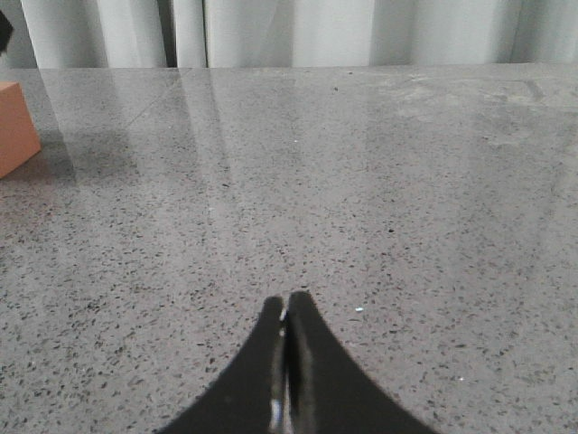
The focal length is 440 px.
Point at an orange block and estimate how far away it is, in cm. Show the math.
Pixel: (19, 137)
Opposite edges: (20, 87), (20, 165)
Apparent size = 165 - 87 = 78 px
Physical size ≈ 6.3 cm
Depth = focal length * physical size / apparent size = 440 * 6.3 / 78 = 35.5 cm
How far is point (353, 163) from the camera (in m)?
0.356
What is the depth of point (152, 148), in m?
0.393
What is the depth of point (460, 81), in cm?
54.5
